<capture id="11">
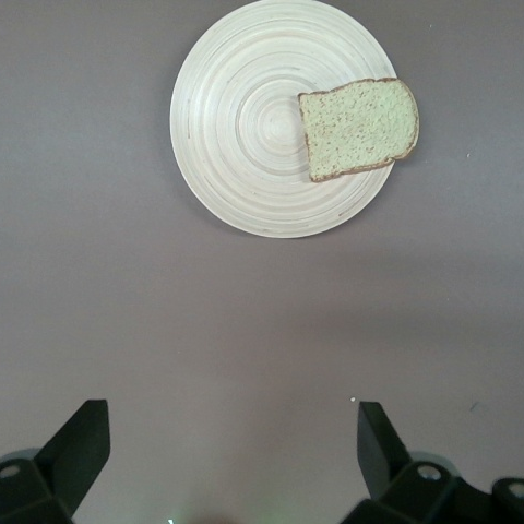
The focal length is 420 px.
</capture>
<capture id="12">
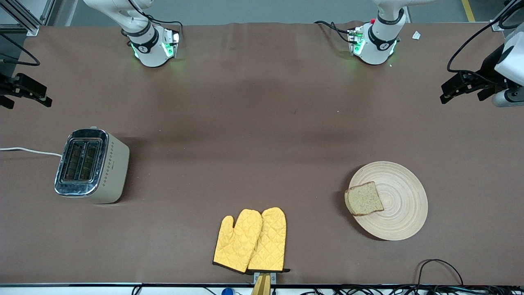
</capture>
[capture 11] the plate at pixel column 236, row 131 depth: 22.8 inches.
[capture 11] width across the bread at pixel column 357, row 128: 5.6 inches.
